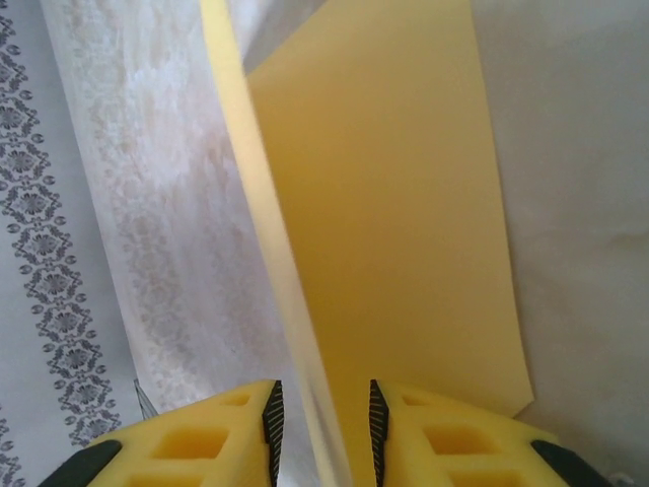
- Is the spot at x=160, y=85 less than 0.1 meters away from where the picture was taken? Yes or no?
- no
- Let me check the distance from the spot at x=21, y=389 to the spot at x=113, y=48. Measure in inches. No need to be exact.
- approximately 21 inches
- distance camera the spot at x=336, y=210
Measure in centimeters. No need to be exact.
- approximately 11 centimeters
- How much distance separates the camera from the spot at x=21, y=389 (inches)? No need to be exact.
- approximately 22 inches
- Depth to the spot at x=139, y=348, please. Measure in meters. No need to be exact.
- approximately 0.50 meters
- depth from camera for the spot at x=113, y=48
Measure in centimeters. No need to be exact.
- approximately 27 centimeters
